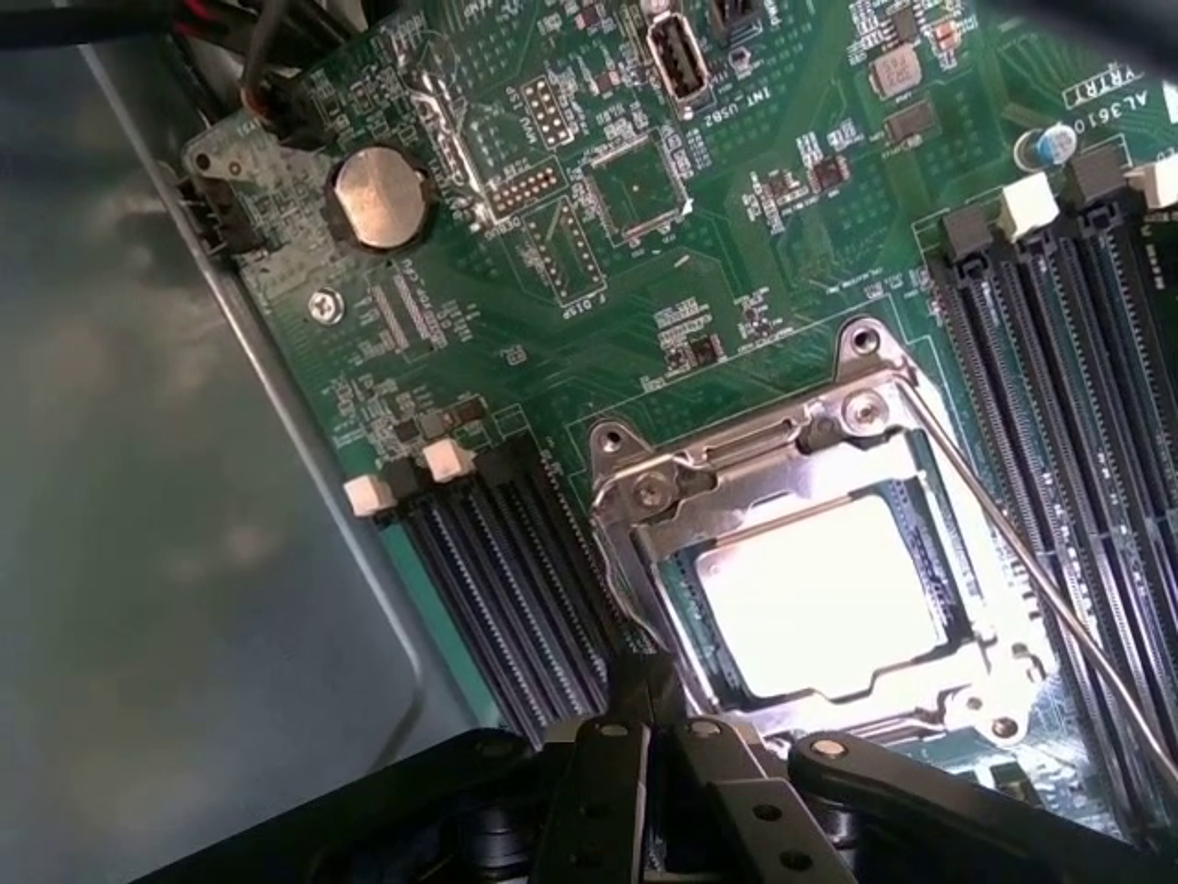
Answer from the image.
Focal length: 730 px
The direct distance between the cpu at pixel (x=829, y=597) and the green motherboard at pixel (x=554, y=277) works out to 3.5 inches.
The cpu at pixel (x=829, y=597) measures 1.7 inches across.
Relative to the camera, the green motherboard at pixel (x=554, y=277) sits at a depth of 6.0 inches.
